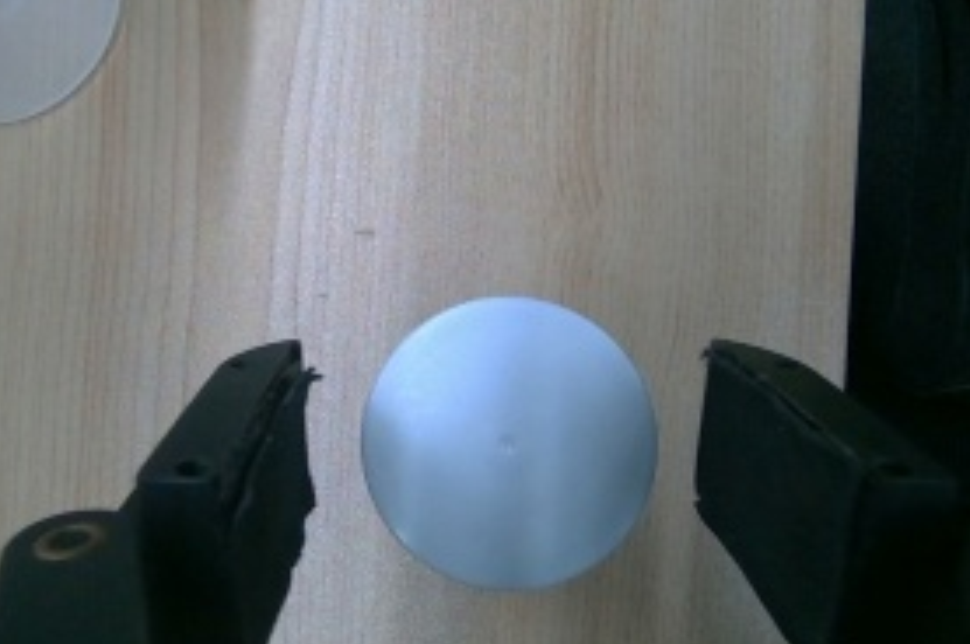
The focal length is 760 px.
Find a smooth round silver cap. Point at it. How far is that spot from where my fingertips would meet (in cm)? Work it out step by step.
Where the fingertips would meet: at (488, 404), depth ≈ 11.4 cm
Smooth round silver cap: at (509, 418), depth ≈ 10.3 cm
Ahead = object depth - fingertip depth = 10.3 - 11.4 = -1.1 cm
Right of the fingertips ≈ 0.2 cm
Down from the fingertips ≈ 0.1 cm
Straight-line distance = √(ahead² + right² + down²) = √((-1.1)² + 0.2² + 0.1²) = 1.1 cm
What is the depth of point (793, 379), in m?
0.09
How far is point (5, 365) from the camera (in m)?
0.17
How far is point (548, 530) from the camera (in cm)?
10.2
